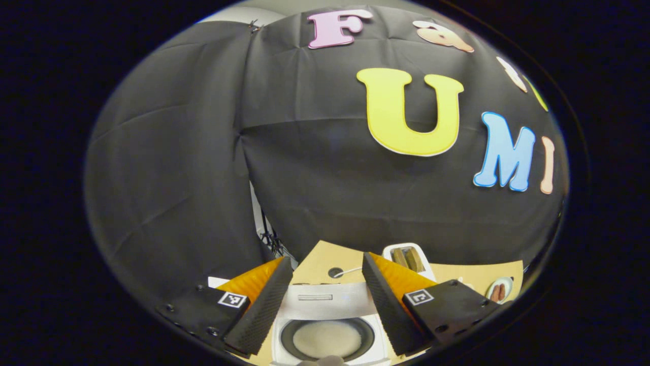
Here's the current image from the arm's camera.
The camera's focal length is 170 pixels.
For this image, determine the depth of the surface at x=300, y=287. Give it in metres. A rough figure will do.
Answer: About 0.12 m.
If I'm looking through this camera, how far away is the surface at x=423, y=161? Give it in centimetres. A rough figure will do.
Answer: About 46 cm.
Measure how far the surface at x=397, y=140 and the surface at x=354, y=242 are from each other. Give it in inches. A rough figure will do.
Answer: About 20 in.
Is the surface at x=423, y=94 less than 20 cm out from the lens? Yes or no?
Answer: No.
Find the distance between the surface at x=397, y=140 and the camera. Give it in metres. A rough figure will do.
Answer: About 0.46 m.
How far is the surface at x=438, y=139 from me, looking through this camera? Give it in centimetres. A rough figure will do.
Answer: About 40 cm.
